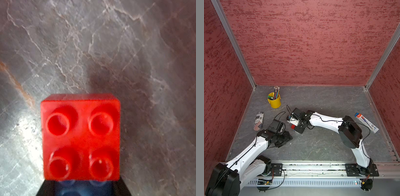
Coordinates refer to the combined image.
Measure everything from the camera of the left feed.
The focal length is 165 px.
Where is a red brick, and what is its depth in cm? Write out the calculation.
Pixel: (79, 137)
Edge pixels: (42, 138), (119, 137)
Size in pixels = sqrt((119 - 42)**2 + (138 - 137)**2) = 77 px
True size ~ 3.2 cm
Depth = focal length * true size / size in pixels = 165 * 3.2 / 77 = 6.9 cm
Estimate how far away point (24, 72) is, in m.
0.123
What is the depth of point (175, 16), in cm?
11.4
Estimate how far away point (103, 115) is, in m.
0.064
